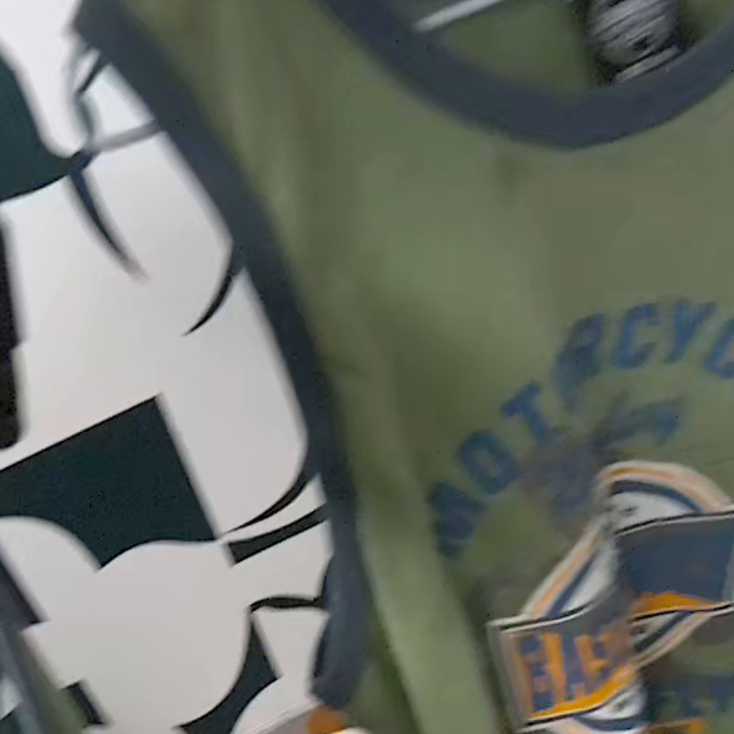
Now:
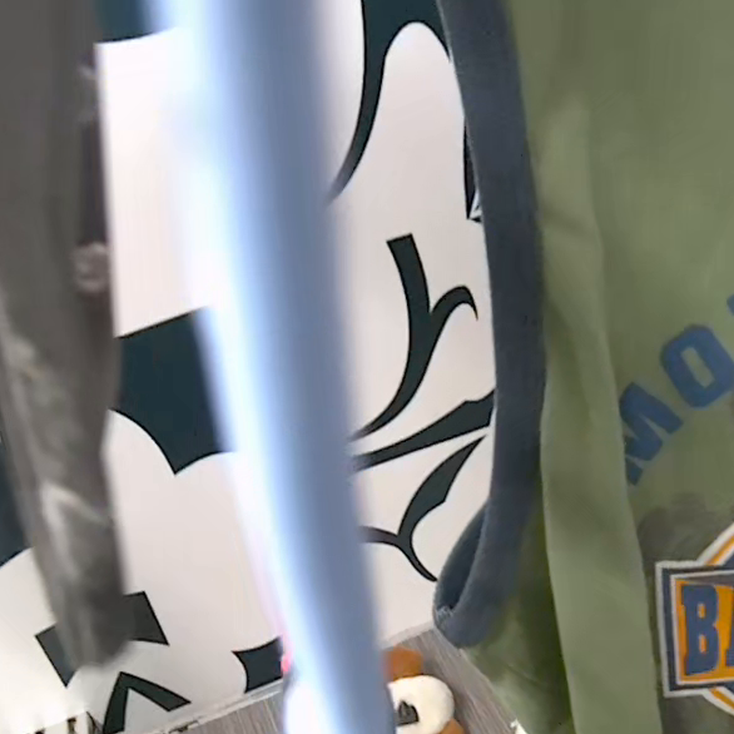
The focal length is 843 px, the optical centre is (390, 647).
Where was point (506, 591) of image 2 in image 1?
[361, 660]
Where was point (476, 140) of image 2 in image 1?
[268, 315]
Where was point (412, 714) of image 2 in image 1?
out of view
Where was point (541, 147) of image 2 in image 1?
[319, 315]
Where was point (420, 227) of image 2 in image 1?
hidden
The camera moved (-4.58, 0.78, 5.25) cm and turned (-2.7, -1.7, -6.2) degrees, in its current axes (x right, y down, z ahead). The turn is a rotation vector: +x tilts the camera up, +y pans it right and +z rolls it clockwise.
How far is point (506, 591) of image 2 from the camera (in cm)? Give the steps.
In image 1: (361, 660)
Lens distortion: small
With the camera's turn undone = (361, 660) rotated by (2.7, 1.7, 6.2) degrees = (387, 618)
Disparity in x = 387 − 506 = -119 px
Pixels from centre = 387 − 390 = -3 px
Depth = (focal length × move right − pixels from centre × move ahead) / disparity = (843 × (-4.58) − (-3) × 5.25) / (-119) = (-3860.94 − (-15.75)) / (-119) = -3845.19 / (-119) = 32.3 cm
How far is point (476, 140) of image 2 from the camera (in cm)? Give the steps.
In image 1: (268, 315)
Lens distortion: small, but non-square pixels can throw off triangulation
Estimated depth ≈ 23.5 cm
